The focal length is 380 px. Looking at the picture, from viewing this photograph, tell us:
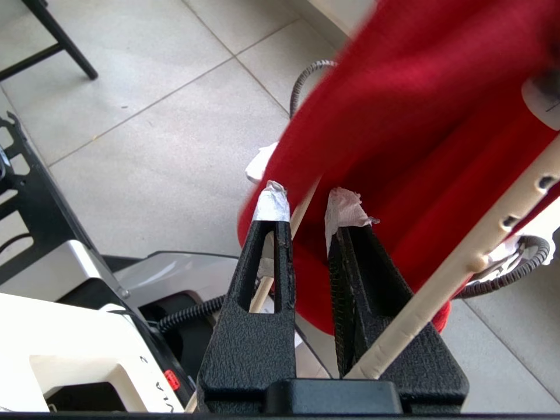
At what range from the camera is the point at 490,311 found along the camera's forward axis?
2.656 feet

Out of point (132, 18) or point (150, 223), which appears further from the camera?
point (132, 18)

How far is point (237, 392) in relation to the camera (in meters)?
0.067

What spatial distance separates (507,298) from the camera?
820 millimetres

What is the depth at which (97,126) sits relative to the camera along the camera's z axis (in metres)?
1.074

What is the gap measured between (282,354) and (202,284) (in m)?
0.560

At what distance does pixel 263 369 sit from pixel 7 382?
175 millimetres

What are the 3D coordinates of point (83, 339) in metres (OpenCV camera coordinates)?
(-0.149, 0.098, 0.281)

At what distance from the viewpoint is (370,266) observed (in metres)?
0.097

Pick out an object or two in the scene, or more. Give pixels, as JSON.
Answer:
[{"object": "garment", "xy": [425, 116]}]

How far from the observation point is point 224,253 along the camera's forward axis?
90.1cm

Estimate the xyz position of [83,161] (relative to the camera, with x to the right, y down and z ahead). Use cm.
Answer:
(-54.2, -13.5, 103.2)

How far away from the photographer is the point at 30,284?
39.1 centimetres

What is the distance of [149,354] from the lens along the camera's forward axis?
378 mm

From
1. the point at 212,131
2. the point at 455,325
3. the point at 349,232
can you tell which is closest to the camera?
the point at 349,232

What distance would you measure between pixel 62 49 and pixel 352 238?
1.203 metres

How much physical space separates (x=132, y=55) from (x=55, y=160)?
0.404m

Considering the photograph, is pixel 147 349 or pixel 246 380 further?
pixel 147 349
